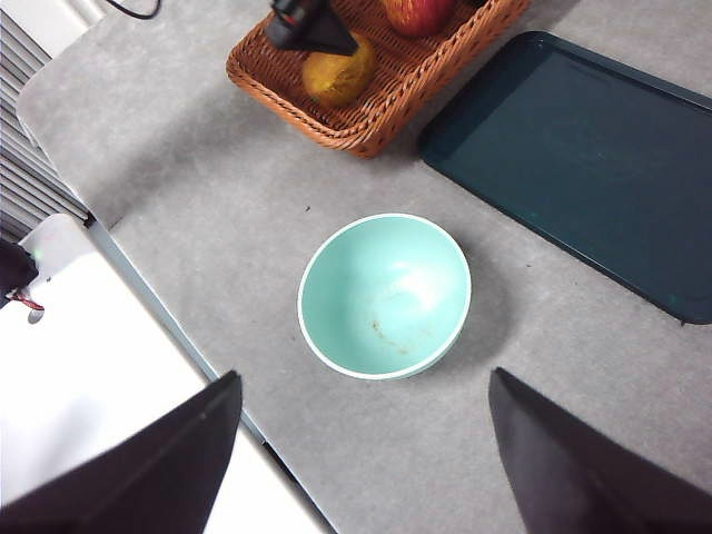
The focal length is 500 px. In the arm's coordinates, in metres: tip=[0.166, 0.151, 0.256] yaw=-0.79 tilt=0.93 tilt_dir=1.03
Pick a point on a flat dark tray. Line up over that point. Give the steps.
Flat dark tray: pixel (579, 156)
Going straight down, the gripper lands at: (478, 490)
Offset right in the image ≈ 0.104 m
Offset up in the image ≈ 0.237 m
Image right, in the arm's axes = (cos(yaw), sin(yaw)) = (cos(-0.79), sin(-0.79)) = (0.704, -0.710)
Image up, in the arm's axes = (-sin(yaw), cos(yaw)) = (0.710, 0.704)
Move = offset right * image right + offset up * image up = 0.104 * (0.704, -0.710) + 0.237 * (0.710, 0.704) = (0.241, 0.093) m
Target = tip + move = (0.166, 0.151) + (0.241, 0.093) = (0.407, 0.244) m
Length of the move = sqrt(0.241^2 + 0.093^2) = 0.258 m
Lined up to begin with (within 0.02 m)? 0.258 >= 0.02, so no
